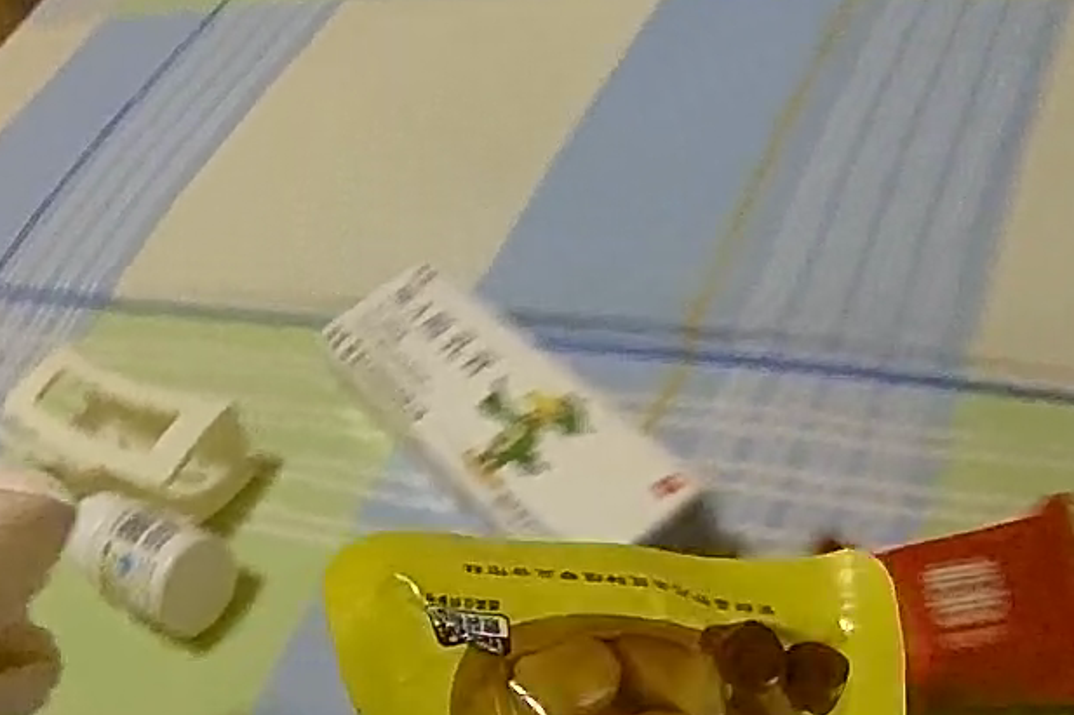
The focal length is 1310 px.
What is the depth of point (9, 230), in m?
0.474
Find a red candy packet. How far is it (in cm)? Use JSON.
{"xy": [1008, 620], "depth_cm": 25.7}
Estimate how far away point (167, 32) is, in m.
0.533
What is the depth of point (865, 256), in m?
0.352
